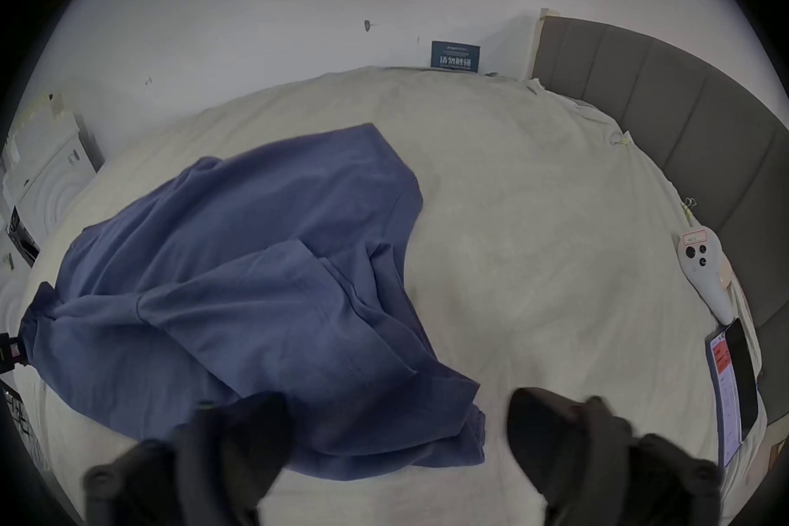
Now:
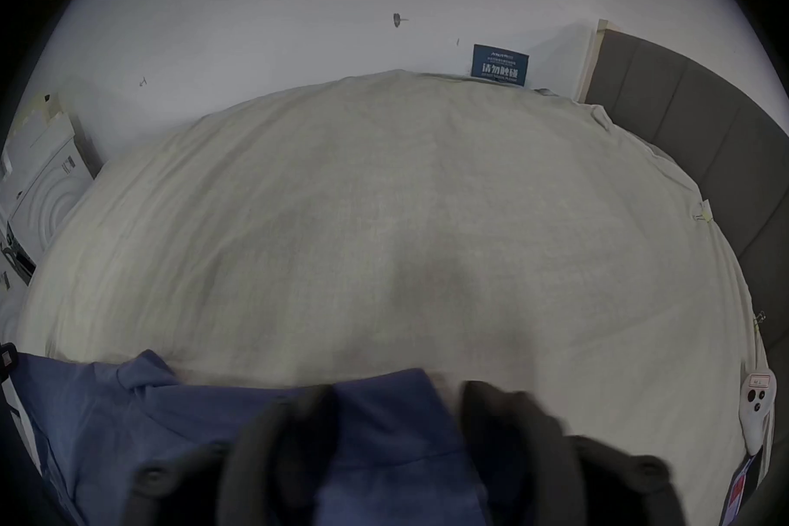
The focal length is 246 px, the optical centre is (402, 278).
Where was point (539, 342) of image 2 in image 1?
[423, 165]
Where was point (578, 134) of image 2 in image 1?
[502, 95]
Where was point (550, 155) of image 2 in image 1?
[464, 104]
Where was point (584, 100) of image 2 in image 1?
[529, 78]
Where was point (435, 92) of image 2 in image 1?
[393, 79]
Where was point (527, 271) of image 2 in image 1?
[422, 143]
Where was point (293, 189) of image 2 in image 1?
[291, 129]
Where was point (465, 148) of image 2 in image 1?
[400, 104]
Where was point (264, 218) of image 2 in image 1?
[274, 141]
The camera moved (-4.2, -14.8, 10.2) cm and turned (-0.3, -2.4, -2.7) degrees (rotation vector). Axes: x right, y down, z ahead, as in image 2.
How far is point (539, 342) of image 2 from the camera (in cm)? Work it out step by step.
Same point in image 1: (423, 165)
Lens distortion: too large to triangulate
Depth ≈ 12.3 cm
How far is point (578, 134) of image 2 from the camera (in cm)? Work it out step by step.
Same point in image 1: (502, 95)
Lens distortion: too large to triangulate
Depth ≈ 29.4 cm
